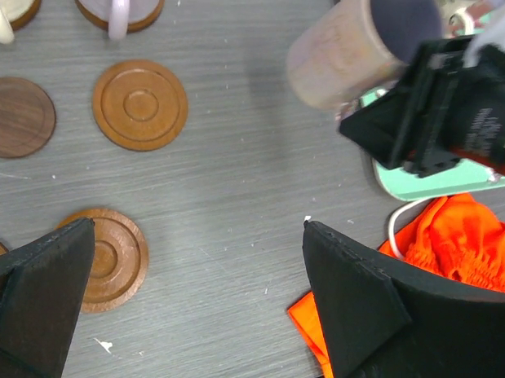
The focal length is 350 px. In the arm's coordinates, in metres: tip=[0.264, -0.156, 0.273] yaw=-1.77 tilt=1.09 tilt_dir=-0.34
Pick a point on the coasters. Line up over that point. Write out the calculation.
Coasters: at (140, 105)
Where the gripper would land: (140, 243)
Offset right in the picture ~ -0.006 m
Offset up in the picture ~ 0.159 m
Picture right, in the arm's axes = (cos(yaw), sin(yaw)) = (cos(-1.77), sin(-1.77)) = (-0.198, -0.980)
Picture up, in the arm's axes = (-sin(yaw), cos(yaw)) = (0.980, -0.198)
Move = offset right * picture right + offset up * picture up = -0.006 * (-0.198, -0.980) + 0.159 * (0.980, -0.198) = (0.157, -0.026) m
Goal = tip + move = (0.264, -0.156) + (0.157, -0.026) = (0.421, -0.182) m
Distance to move = sqrt(0.157**2 + (-0.026)**2) = 0.159 m
Already lined up (within 0.02 m)? 0.159 >= 0.02, so no
